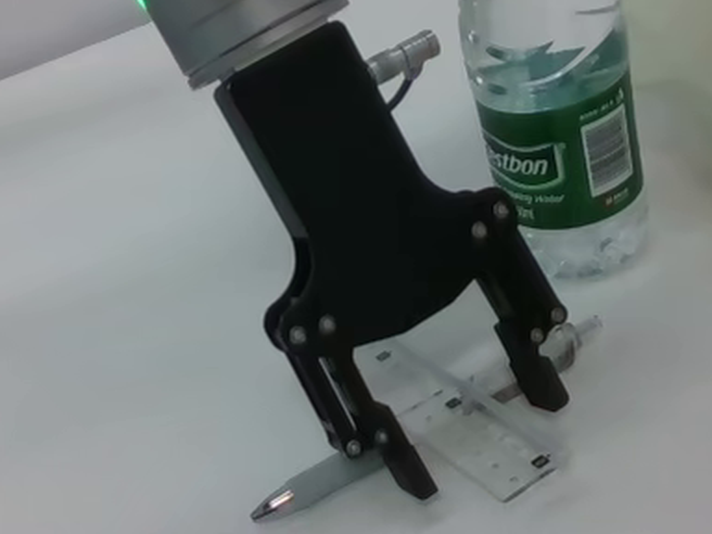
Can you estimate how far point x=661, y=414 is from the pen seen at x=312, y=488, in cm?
12.3 centimetres or so.
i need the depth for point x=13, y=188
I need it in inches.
Point x=13, y=188 sits about 26.2 inches away.
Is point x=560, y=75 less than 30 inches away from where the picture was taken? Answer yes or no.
Yes
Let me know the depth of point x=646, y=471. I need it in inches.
Estimated at 14.4 inches.
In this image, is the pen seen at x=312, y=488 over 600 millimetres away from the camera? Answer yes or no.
No
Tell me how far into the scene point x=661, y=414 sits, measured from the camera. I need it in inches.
Maybe 15.1 inches.
